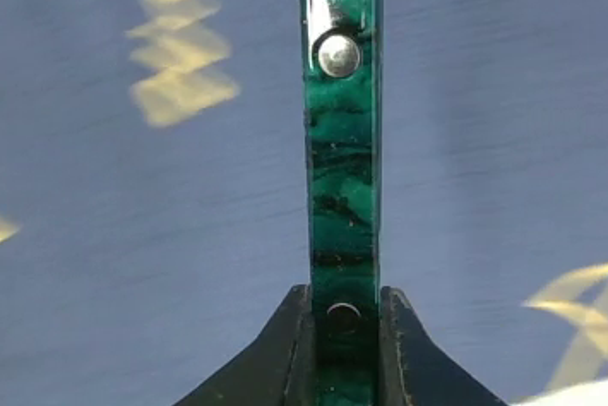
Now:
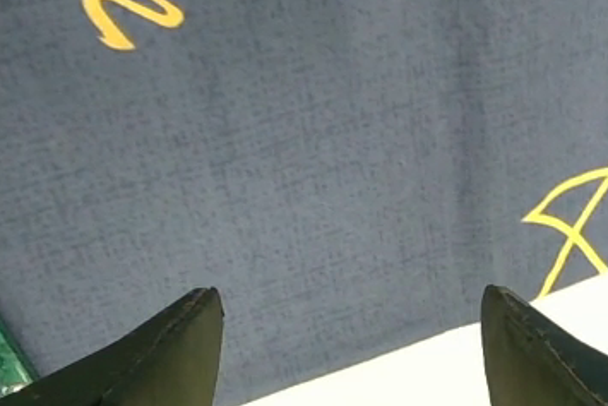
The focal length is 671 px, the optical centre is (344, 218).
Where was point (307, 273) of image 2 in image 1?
hidden
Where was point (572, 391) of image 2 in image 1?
on the gripper
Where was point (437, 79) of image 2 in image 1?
[437, 162]
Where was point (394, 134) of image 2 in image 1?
[399, 211]
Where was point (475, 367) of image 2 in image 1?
out of view
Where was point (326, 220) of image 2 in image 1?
hidden
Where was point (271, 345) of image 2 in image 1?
hidden
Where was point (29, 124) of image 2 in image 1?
[89, 179]
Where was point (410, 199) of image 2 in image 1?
[417, 275]
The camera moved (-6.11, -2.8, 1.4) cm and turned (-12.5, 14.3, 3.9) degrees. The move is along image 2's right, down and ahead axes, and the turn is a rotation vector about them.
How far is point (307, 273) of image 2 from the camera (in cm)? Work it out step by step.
Match in image 1: hidden, so can't triangulate
Depth ≈ 24.6 cm
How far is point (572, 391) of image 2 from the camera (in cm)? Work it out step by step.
Match in image 1: it moves with the camera, so can't triangulate
Depth ≈ 8.8 cm
